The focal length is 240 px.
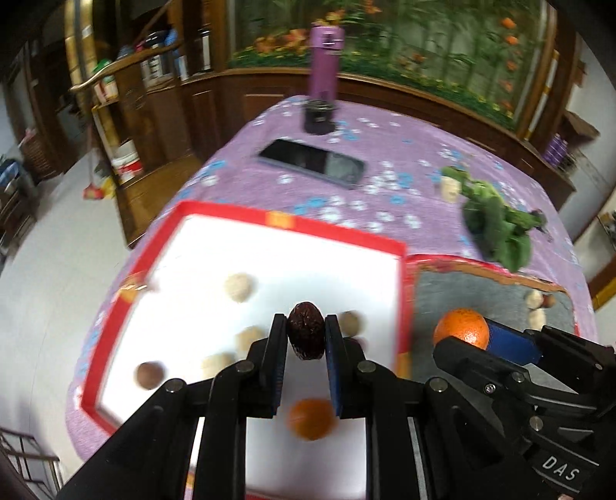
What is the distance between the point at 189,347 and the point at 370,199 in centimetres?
28.0

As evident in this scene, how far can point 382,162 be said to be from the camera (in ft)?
1.219

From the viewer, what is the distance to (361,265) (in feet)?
0.795

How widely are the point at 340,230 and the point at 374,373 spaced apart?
17.9 cm

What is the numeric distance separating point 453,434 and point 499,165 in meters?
0.692

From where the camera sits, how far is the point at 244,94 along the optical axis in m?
1.052

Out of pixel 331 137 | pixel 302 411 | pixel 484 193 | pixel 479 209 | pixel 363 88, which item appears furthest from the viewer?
pixel 363 88

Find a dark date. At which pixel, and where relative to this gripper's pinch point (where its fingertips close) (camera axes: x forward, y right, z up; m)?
(307,335), offset (-0.020, 0.001, -0.002)

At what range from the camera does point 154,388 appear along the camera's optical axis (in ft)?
0.486

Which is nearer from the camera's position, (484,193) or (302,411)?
(302,411)

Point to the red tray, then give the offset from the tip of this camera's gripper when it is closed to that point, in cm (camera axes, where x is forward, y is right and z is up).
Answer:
[293,223], offset (11.6, -1.3, 7.3)

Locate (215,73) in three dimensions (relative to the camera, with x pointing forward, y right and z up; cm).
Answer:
(94.7, -50.1, 104.3)

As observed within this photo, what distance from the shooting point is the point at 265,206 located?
0.290 metres

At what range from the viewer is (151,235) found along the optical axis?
0.258m

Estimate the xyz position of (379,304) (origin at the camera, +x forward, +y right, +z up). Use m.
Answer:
(0.218, 0.071, -0.043)

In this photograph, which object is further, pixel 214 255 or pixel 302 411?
pixel 214 255

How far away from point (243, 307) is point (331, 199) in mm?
180

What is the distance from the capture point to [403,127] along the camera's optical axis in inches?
18.99

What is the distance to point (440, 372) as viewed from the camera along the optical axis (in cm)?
17.5
